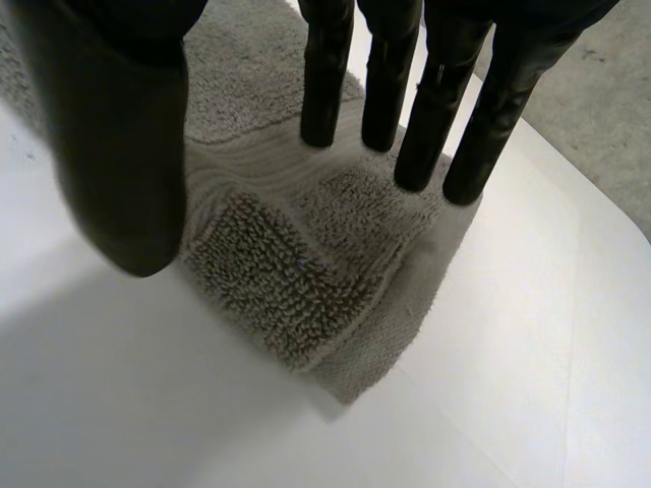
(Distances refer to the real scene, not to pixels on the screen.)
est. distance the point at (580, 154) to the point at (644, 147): 2.8 in
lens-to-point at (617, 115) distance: 20.6 in
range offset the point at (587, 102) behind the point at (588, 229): 2.7 in
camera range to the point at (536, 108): 22.3 in
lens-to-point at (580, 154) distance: 22.2 in
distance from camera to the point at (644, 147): 20.6 in
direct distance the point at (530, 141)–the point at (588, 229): 5.5 in
